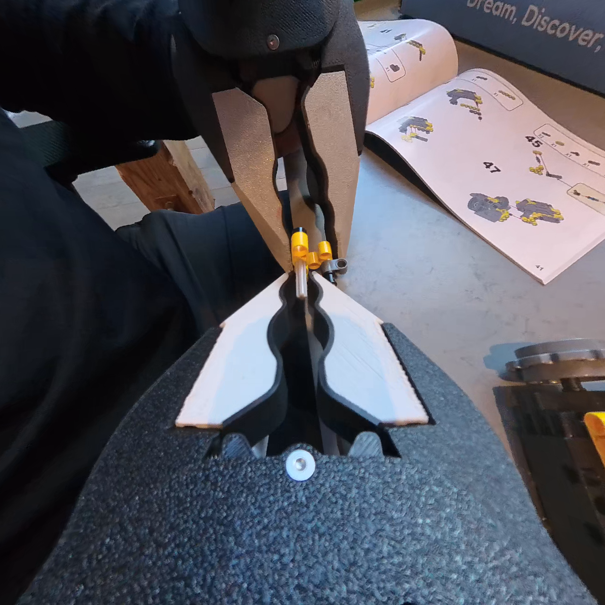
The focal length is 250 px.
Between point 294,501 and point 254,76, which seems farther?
point 254,76

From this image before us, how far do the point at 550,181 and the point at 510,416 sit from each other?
0.169m

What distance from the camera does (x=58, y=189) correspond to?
19.7 centimetres

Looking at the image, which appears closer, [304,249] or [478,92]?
[304,249]

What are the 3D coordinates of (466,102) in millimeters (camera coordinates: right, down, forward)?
(131, -160, 203)

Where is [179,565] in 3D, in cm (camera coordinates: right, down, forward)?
(-1.9, 4.1, 3.9)

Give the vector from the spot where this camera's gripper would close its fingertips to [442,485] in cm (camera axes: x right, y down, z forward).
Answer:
(2.7, 4.9, -10.4)

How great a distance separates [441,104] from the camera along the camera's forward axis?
0.204m

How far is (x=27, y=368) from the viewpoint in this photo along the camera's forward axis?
12.3 cm

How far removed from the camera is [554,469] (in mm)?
97

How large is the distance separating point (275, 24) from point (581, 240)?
212mm

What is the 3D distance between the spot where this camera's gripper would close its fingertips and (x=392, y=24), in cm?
28.9

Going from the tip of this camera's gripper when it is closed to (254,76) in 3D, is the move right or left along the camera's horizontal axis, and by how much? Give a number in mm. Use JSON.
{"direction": "left", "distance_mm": 24}

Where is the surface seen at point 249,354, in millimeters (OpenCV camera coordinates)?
(-17, 17, 83)

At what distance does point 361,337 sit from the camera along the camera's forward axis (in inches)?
3.59

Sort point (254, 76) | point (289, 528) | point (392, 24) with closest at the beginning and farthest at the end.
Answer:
point (289, 528), point (254, 76), point (392, 24)

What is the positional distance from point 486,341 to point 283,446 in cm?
12.3

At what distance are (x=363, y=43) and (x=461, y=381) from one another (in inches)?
7.07

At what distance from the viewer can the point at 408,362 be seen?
8.1 cm

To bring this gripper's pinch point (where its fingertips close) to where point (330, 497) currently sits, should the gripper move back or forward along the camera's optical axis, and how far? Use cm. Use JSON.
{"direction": "back", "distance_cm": 10.6}

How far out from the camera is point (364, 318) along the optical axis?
0.100m

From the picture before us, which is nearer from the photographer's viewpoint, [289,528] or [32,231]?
[289,528]

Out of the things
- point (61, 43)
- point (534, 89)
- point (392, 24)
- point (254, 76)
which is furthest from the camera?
point (392, 24)

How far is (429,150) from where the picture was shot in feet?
0.619

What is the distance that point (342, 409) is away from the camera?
69 millimetres

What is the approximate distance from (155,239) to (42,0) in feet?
0.660

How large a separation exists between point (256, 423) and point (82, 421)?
0.135 meters
